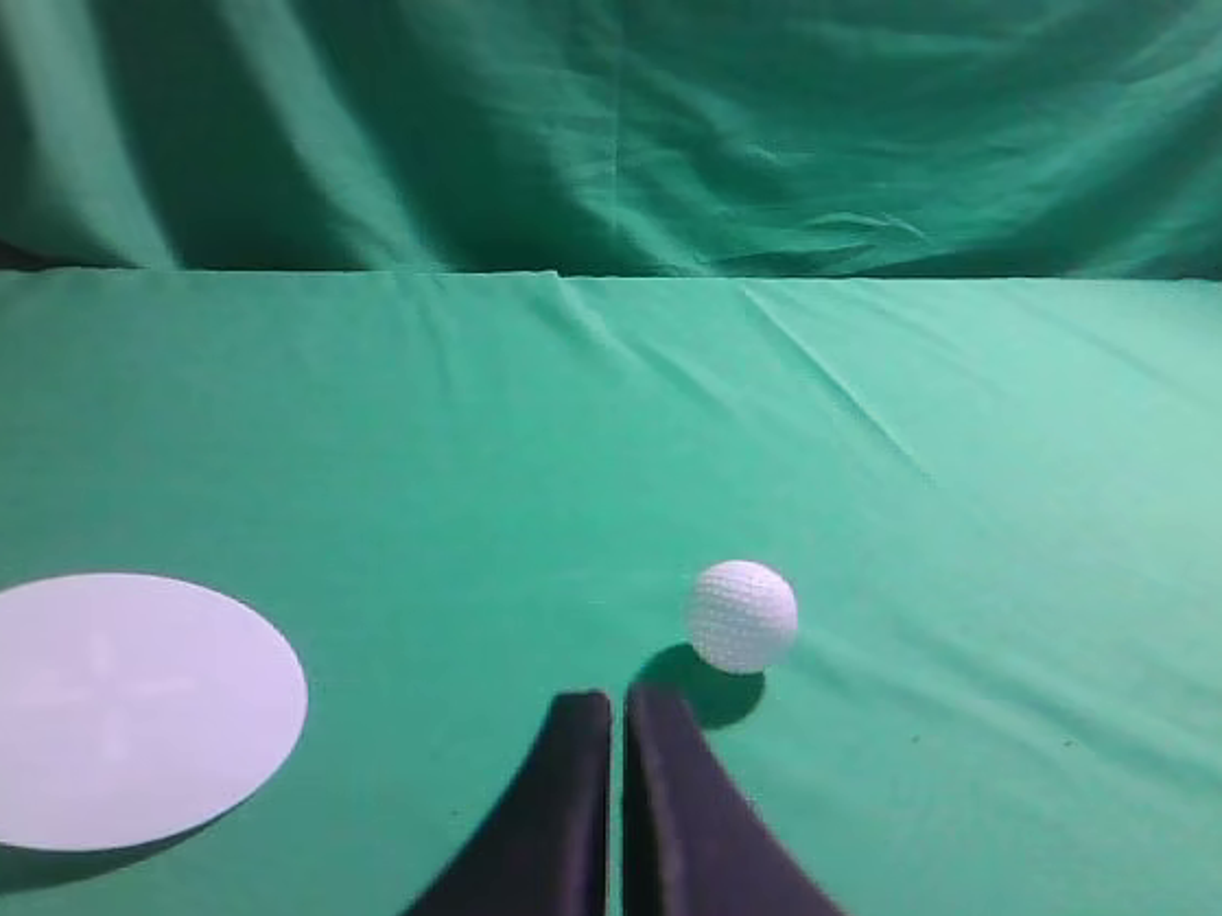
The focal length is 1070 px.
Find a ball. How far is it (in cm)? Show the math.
Location: (744, 615)
Endpoints: (741, 560), (741, 676)
Size in pixels = 676 - 560 = 116 px
Actual size ≈ 4.0 cm
Distance from the camera = focal length · actual size / size in pixels = 1070 · 4.0 / 116 = 36.9 cm
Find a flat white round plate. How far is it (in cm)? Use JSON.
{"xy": [99, 707], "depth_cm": 33.3}
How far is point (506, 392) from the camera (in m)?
0.574
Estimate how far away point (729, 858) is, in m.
0.083
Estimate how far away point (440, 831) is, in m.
0.314
